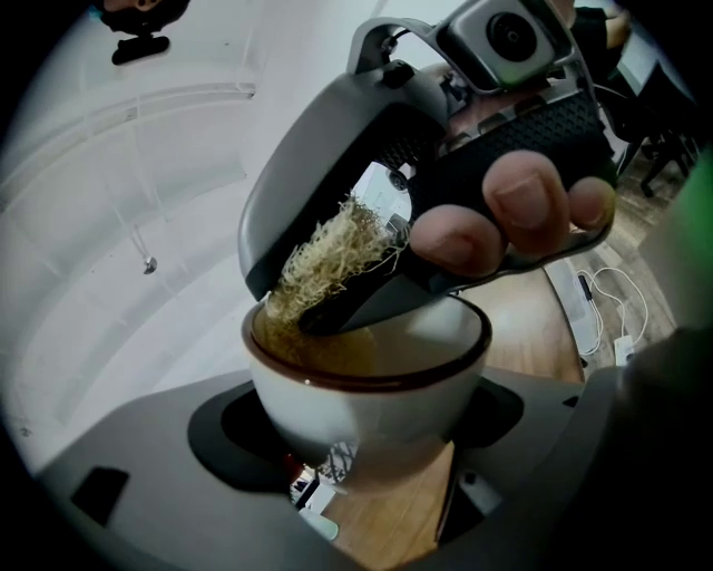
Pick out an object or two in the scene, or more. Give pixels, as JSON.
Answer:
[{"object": "white cup", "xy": [368, 389]}]

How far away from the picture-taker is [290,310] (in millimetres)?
75
